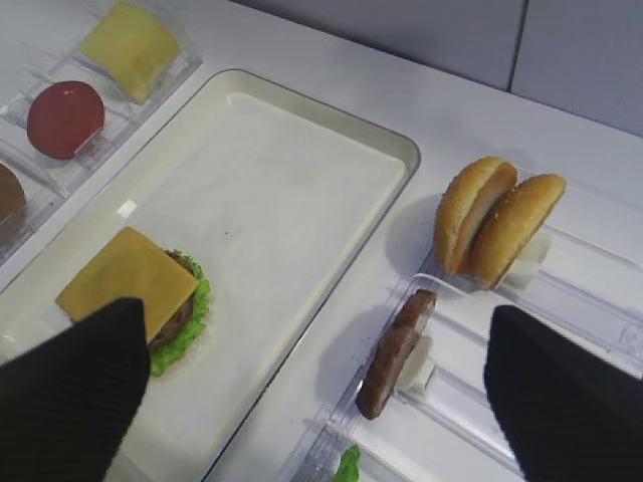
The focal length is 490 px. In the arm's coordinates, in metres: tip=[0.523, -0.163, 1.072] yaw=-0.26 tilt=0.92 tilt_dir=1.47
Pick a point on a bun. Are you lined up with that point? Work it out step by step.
Bun: pixel (485, 180)
Going straight down, the gripper lands at: (396, 446)
Error right in the image ≈ 0.078 m
Error up in the image ≈ 0.154 m
Image right, in the arm's axes = (cos(yaw), sin(yaw)) = (cos(-0.26), sin(-0.26)) = (0.966, -0.257)
Image up, in the arm's axes = (-sin(yaw), cos(yaw)) = (0.257, 0.966)
Move = error right × image right + error up × image up = 0.078 × (0.966, -0.257) + 0.154 × (0.257, 0.966) = (0.115, 0.129) m
Target = tip + move = (0.523, -0.163) + (0.115, 0.129) = (0.638, -0.034) m
Distance to move = √(0.115² + 0.129²) = 0.173 m
Lined up (within 0.02 m)? 0.173 ≥ 0.02, so no
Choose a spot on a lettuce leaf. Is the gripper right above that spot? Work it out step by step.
Lettuce leaf: pixel (175, 348)
Going straight down, the gripper lands at: (396, 446)
Error right in the image ≈ -0.166 m
Error up in the image ≈ 0.070 m
Image right, in the arm's axes = (cos(yaw), sin(yaw)) = (cos(-0.26), sin(-0.26)) = (0.966, -0.257)
Image up, in the arm's axes = (-sin(yaw), cos(yaw)) = (0.257, 0.966)
Move = error right × image right + error up × image up = -0.166 × (0.966, -0.257) + 0.070 × (0.257, 0.966) = (-0.142, 0.110) m
Target = tip + move = (0.523, -0.163) + (-0.142, 0.110) = (0.381, -0.053) m
Distance to move = √((-0.142)² + 0.110²) = 0.180 m
Lined up (within 0.02 m)? 0.180 ≥ 0.02, so no
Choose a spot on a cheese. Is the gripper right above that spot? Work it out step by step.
Cheese: pixel (133, 268)
Going straight down, the gripper lands at: (396, 446)
Error right in the image ≈ -0.198 m
Error up in the image ≈ 0.128 m
Image right, in the arm's axes = (cos(yaw), sin(yaw)) = (cos(-0.26), sin(-0.26)) = (0.966, -0.257)
Image up, in the arm's axes = (-sin(yaw), cos(yaw)) = (0.257, 0.966)
Move = error right × image right + error up × image up = -0.198 × (0.966, -0.257) + 0.128 × (0.257, 0.966) = (-0.158, 0.175) m
Target = tip + move = (0.523, -0.163) + (-0.158, 0.175) = (0.365, 0.012) m
Distance to move = √((-0.158)² + 0.175²) = 0.236 m
Lined up (within 0.02 m)? 0.236 ≥ 0.02, so no
